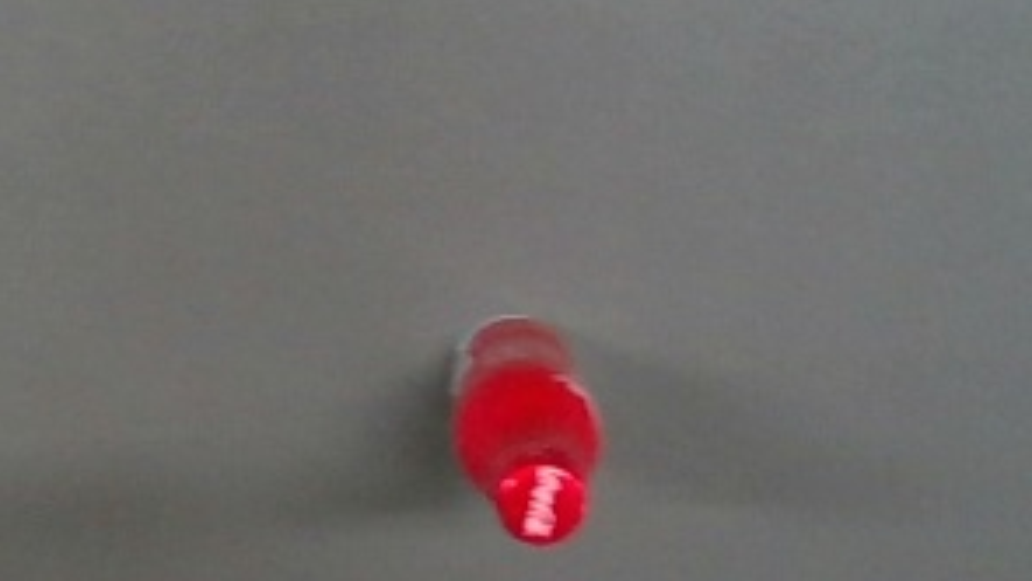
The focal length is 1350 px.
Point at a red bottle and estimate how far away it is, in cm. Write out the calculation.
Position in the image: (529, 435)
Endpoints: (455, 436), (598, 427)
Size in pixels = √((598 - 455)² + (436 - 427)²) = 143 px
Actual size ≈ 5.0 cm
Distance from the camera = focal length × actual size / size in pixels = 1350 × 5.0 / 143 = 47.2 cm
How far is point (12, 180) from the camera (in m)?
0.586
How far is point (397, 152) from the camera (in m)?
0.574
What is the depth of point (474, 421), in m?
0.474
